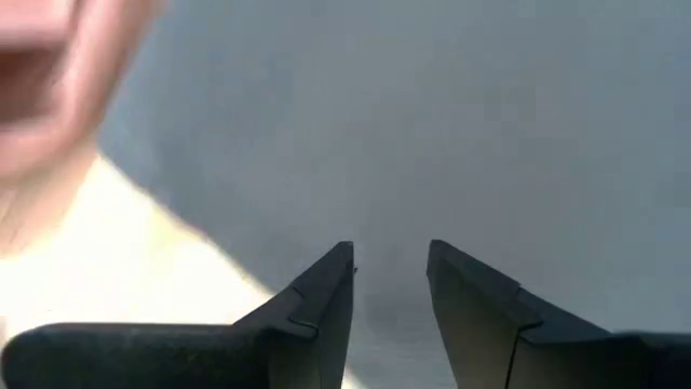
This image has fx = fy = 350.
- Find the distance between pixel (71, 26) and the camera. I need it in centimeters.
- 19.5 cm
- How far off is pixel (26, 218) from pixel (170, 122)? I need it in centimeters.
- 11.8 cm
- camera to pixel (325, 350) distance pls
I need it in centimeters.
- 6.5 cm
- Distance of pixel (361, 37) relative to pixel (598, 28)? I need it in centimeters.
- 9.1 cm
- Depth of pixel (598, 28) from the viewer? I need it in centimeters.
- 12.8 cm
- What is the direct line distance between pixel (71, 26) and pixel (325, 350)? I need it in centimeters.
- 23.6 cm
